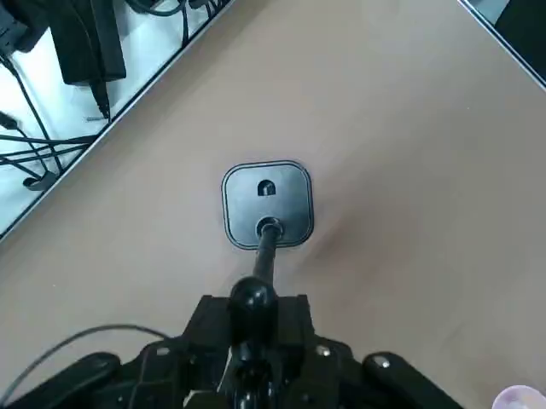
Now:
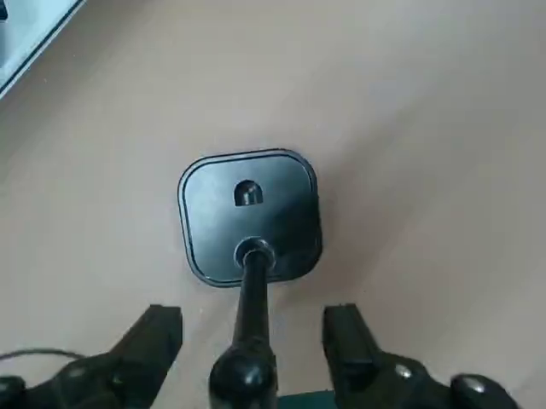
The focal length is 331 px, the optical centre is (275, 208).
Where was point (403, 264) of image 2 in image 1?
[369, 241]
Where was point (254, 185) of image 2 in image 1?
[270, 183]
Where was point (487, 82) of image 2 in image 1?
[427, 121]
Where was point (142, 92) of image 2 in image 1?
[201, 122]
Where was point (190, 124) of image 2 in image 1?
[231, 143]
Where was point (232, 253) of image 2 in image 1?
[254, 226]
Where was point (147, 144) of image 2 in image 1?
[202, 155]
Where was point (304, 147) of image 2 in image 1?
[304, 160]
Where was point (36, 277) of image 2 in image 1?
[126, 238]
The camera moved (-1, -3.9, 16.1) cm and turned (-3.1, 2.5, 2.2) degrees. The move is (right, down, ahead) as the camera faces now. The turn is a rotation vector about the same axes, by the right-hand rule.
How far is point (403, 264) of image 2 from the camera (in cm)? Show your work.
Match in image 1: (369, 241)
Lens distortion: small
With the camera's turn undone = (369, 241) rotated by (3.1, -2.5, -2.2) degrees = (354, 219)
Parallax in x = 354 - 403 = -49 px
Pixels from centre = 354 - 275 = 79 px
Depth = (focal length · move right - pixels from centre · move ahead) / parallax = (331 · (-1) - 79 · 16.1) / (-49) = (-331 - 1271.9) / (-49) = -1602.9 / (-49) = 32.7 cm
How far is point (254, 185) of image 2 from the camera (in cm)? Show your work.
Match in image 1: (270, 183)
Lens distortion: small
With the camera's turn undone = (270, 183) rotated by (3.1, -2.5, -2.2) degrees = (254, 165)
Parallax in y = 165 - 185 = -20 px
Pixels from centre = 165 - 208 = -43 px
Depth = (focal length · move down - pixels from centre · move ahead) / parallax = (331 · (-3.9) - (-43) · 16.1) / (-20) = (-1290.9 - (-692.3)) / (-20) = -598.6 / (-20) = 29.9 cm
